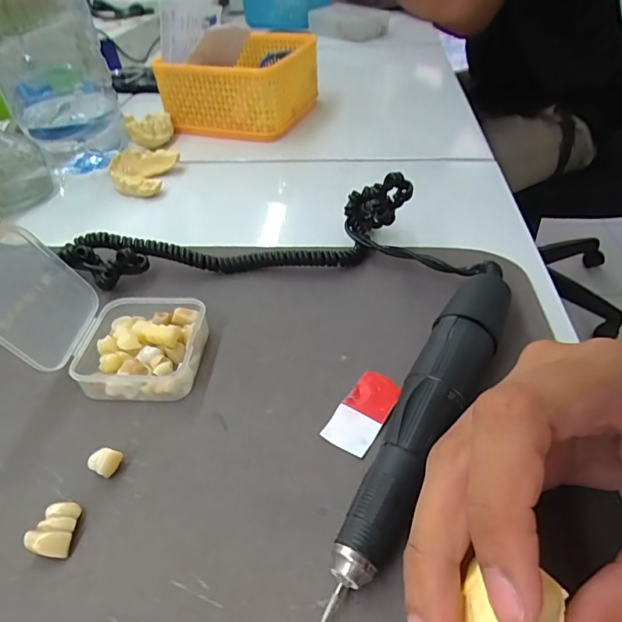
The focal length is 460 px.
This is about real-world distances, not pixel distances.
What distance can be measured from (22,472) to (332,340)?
150 millimetres

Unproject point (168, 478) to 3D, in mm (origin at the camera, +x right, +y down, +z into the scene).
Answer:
(-58, 68, 185)

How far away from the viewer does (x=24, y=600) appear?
0.150 m

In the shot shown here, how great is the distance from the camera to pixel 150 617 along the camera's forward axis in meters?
0.146

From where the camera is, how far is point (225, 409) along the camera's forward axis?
0.207 m

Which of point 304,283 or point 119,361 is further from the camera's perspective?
point 304,283

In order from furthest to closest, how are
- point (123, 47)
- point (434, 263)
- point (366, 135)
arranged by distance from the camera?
point (366, 135)
point (123, 47)
point (434, 263)

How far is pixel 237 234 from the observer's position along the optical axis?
0.484 meters

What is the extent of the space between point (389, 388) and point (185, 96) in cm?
36.7

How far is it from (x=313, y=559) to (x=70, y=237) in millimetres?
385

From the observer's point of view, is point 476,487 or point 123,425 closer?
point 476,487

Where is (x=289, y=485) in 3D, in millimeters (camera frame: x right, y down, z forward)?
(-8, 69, 180)

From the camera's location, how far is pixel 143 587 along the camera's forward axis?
0.153 m

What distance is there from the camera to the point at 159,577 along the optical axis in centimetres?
15.5

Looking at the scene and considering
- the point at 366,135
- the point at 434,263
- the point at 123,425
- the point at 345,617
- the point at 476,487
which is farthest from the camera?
the point at 366,135

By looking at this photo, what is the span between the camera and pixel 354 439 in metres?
0.195

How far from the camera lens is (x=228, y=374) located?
8.80 inches

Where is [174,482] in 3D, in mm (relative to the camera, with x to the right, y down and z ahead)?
(-55, 69, 184)

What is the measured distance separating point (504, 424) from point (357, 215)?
207 millimetres

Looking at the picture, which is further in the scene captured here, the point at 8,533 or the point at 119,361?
the point at 119,361

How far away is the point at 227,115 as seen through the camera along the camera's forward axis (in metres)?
0.439

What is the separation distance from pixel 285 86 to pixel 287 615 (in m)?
0.420

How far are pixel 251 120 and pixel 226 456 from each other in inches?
13.58
